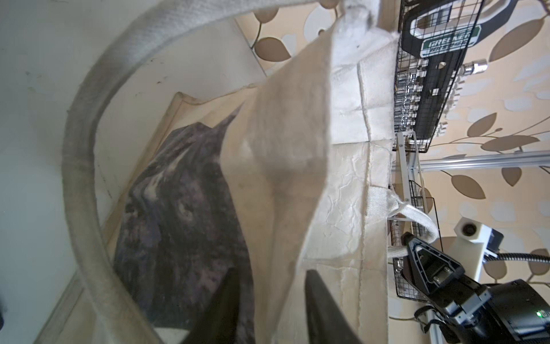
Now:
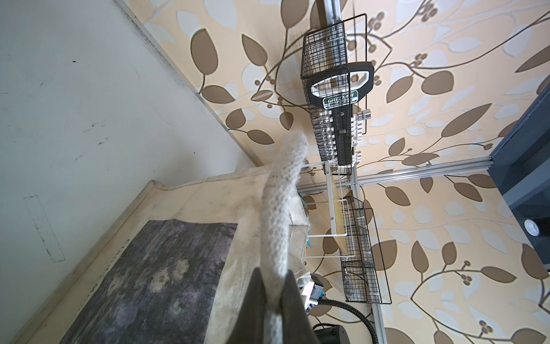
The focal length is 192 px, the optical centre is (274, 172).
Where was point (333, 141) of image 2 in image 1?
[416, 105]
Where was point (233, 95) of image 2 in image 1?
[290, 51]
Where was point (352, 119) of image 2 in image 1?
[455, 73]
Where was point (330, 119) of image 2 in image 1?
[422, 74]
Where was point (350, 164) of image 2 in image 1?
[428, 139]
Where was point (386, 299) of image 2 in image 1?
hidden
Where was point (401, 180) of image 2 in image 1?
[475, 168]
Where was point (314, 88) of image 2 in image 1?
[415, 23]
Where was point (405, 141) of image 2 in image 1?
[496, 118]
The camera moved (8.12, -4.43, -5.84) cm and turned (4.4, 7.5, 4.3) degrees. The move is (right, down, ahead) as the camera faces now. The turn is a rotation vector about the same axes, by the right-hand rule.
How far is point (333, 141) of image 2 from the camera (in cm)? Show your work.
In image 1: (416, 105)
Lens distortion: small
Corrected for the turn = (416, 105) rotated by (-4.4, -7.5, -4.3) degrees = (373, 117)
Disparity in x = 373 - 333 = 40 px
Pixels from centre = 373 - 274 = 99 px
Depth = (focal length · move right - pixels from centre · move ahead) / disparity = (192 · 8.12 - 99 · (-5.84)) / 40 = (1559.04 - (-578.16)) / 40 = 2137.2 / 40 = 53.4 cm
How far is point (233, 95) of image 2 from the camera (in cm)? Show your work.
In image 1: (290, 51)
Lens distortion: small, but non-square pixels can throw off triangulation
Depth by eye ≈ 61.8 cm
